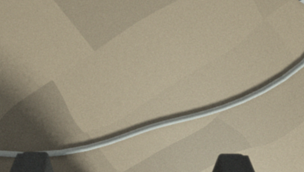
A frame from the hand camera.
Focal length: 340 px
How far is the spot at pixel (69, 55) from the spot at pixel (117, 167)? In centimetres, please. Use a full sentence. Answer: The real-world distance between the spot at pixel (69, 55) and the spot at pixel (117, 167) is approximately 8.2 centimeters.
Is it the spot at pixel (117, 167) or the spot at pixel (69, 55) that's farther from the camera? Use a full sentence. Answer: Between the spot at pixel (117, 167) and the spot at pixel (69, 55), the one lying at greater depth is the spot at pixel (117, 167).
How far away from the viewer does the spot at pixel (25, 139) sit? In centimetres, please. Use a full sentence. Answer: The camera sees the spot at pixel (25, 139) at a depth of 19.8 centimeters.
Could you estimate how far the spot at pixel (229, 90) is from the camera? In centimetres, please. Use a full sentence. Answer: The camera depth at the spot at pixel (229, 90) is 20.9 centimeters.
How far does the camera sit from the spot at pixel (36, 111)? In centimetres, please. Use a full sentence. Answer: Relative to the camera, the spot at pixel (36, 111) sits at a depth of 19.1 centimeters.
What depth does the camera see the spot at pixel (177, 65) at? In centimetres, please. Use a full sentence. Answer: The depth of the spot at pixel (177, 65) is 19.5 centimeters.
